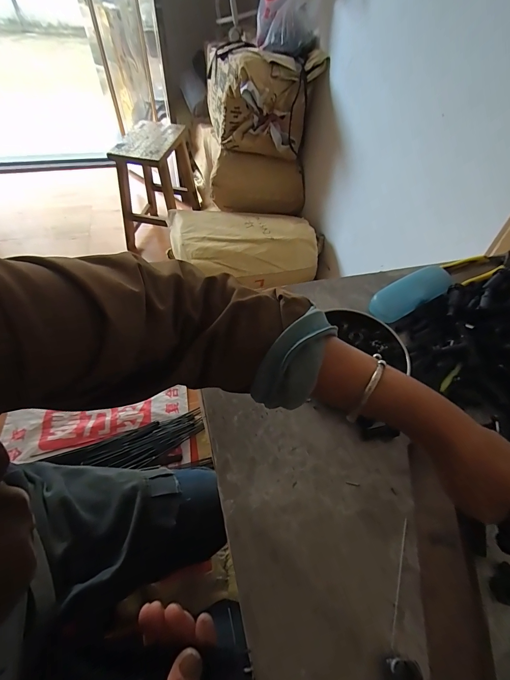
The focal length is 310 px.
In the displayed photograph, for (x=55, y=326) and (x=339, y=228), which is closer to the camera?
(x=55, y=326)

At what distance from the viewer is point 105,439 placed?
1.09 metres

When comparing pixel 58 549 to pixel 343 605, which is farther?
pixel 58 549

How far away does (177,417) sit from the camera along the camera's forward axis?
114.9cm

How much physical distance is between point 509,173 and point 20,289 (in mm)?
1892

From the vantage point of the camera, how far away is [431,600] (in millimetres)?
259

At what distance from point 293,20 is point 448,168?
2.904ft

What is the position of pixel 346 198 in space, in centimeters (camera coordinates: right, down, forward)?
(46.5, -72.4, 157.7)

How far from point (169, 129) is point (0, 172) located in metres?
1.49

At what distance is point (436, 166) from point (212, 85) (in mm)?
1060

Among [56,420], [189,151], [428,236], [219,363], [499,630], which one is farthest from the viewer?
[189,151]

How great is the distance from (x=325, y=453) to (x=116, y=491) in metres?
0.34

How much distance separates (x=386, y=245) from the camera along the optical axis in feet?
5.50

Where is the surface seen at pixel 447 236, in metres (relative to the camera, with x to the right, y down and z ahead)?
(0.979, -0.529, 1.573)

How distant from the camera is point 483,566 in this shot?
0.28 m

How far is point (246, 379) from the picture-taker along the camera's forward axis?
23.9 centimetres

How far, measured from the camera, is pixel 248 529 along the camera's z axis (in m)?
0.29

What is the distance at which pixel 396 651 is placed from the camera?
24.1 cm

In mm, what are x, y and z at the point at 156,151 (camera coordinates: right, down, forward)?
(-437, -839, 1377)

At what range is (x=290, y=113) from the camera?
4.036 feet

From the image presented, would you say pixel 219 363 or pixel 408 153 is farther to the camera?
pixel 408 153

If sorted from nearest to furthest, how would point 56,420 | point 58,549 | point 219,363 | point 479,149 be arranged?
point 219,363, point 58,549, point 56,420, point 479,149
